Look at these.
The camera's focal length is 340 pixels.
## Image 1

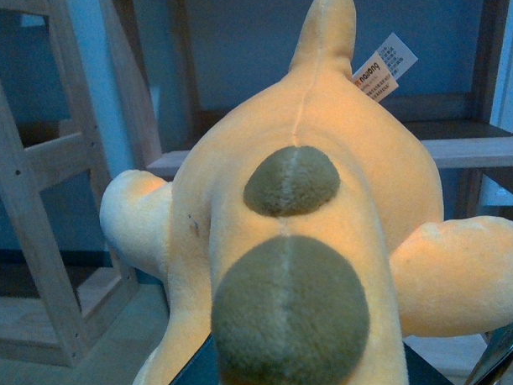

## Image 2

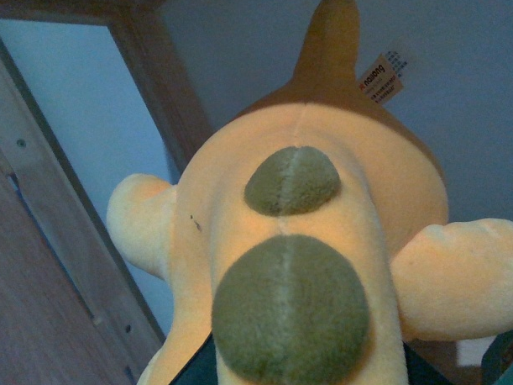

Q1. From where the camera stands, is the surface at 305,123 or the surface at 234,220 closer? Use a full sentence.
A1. Between the surface at 305,123 and the surface at 234,220, the lens is nearest to the surface at 234,220.

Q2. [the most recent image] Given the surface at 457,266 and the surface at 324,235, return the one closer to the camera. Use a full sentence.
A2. Depth-wise, of the surface at 457,266 and the surface at 324,235, the nearer is the surface at 324,235.

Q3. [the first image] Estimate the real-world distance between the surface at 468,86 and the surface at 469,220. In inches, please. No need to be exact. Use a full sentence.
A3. The 3D distance between the surface at 468,86 and the surface at 469,220 comes to 28 inches.

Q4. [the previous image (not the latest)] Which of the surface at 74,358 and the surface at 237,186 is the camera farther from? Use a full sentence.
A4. When the surface at 74,358 and the surface at 237,186 are compared by camera distance, the farther is the surface at 74,358.

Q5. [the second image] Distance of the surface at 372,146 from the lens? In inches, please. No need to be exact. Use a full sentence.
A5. Looking through the camera, the surface at 372,146 is about 5 inches away.

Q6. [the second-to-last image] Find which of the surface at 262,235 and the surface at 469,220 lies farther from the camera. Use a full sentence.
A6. Ranking the surface at 262,235 and the surface at 469,220 by depth, the farther comes out as the surface at 469,220.

